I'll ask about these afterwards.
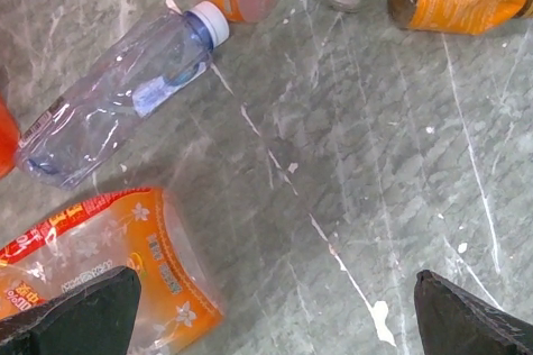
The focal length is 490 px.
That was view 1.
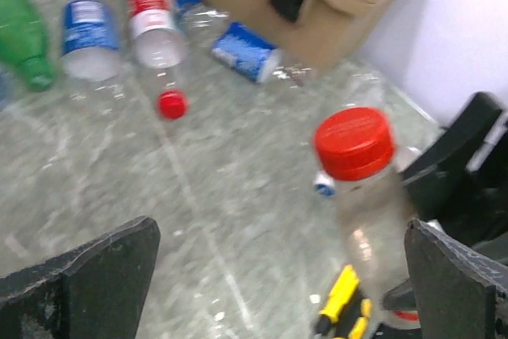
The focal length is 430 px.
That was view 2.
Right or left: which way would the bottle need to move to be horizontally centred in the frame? right
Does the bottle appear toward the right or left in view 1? left
